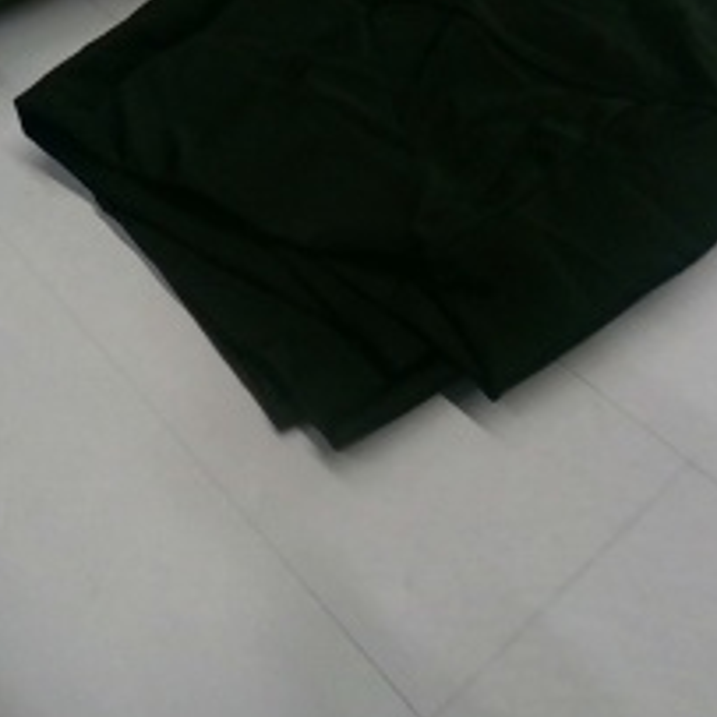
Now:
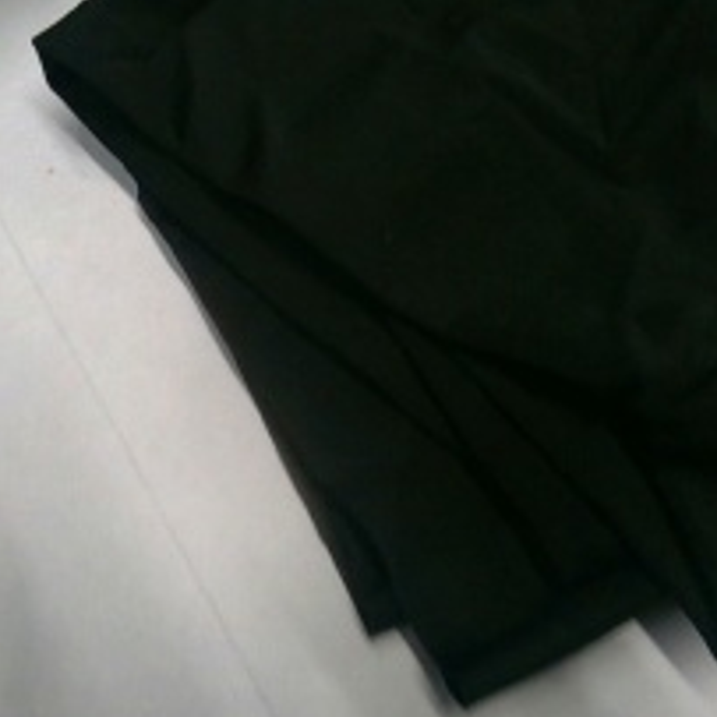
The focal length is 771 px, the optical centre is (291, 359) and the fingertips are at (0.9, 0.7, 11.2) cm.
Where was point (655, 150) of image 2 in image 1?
[430, 130]
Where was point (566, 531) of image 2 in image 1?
[392, 342]
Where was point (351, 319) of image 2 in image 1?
[248, 248]
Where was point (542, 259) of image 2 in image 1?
[364, 196]
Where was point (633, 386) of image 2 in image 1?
[419, 246]
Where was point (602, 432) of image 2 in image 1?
[407, 282]
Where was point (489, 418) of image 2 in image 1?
[340, 289]
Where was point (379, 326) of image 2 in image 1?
[267, 250]
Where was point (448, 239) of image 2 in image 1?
[305, 193]
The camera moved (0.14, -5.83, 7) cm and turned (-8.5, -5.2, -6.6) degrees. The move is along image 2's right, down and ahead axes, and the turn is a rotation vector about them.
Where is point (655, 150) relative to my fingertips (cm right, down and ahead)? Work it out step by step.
Match in image 1: (430, 130)
Lens distortion: small
With the camera's turn undone = (430, 130) rotated by (8.5, 5.2, 6.6) degrees = (549, 16)
Shift in y = 16 - 150 = -134 px
Pixels from centre = 16 - 359 = -343 px
Depth = (focal length × move down - pixels from centre × move ahead) / shift = (771 × (-5.83) - (-343) × 7) / (-134) = (-4494.93 - (-2401)) / (-134) = -2093.93 / (-134) = 15.6 cm
Right of the camera = (x - centre x) × depth / focal length = (655 - 291) × 15.6 / 771 = 7.4 cm
Down from the camera = (y - centre y) × depth / focal length = (150 - 359) × 15.6 / 771 = -4.2 cm
From the fingertips = (right, down, depth) - fingertips = (7.4, -4.2, 15.6) - (0.9, 0.7, 11.2) = (6.5, -4.9, 4.4) cm
Is that point where the fingertips would close? no
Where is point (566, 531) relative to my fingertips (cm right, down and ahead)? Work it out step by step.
Match in image 1: (392, 342)
Lens distortion: small
With the camera's turn undone = (392, 342) rotated by (8.5, 5.2, 6.6) degrees = (474, 242)
Shift in y = 242 - 531 = -289 px
Pixels from centre = 242 - 359 = -117 px
Depth = (focal length × move down - pixels from centre × move ahead) / shift = (771 × (-5.83) - (-117) × 7) / (-289) = (-4494.93 - (-819)) / (-289) = -3675.93 / (-289) = 12.7 cm
Right of the camera = (x - centre x) × depth / focal length = (566 - 291) × 12.7 / 771 = 4.5 cm
Down from the camera = (y - centre y) × depth / focal length = (531 - 359) × 12.7 / 771 = 2.8 cm
From the fingertips = (right, down, depth) - fingertips = (4.5, 2.8, 12.7) - (0.9, 0.7, 11.2) = (3.6, 2.1, 1.5) cm
Is that point where the fingertips would close? no
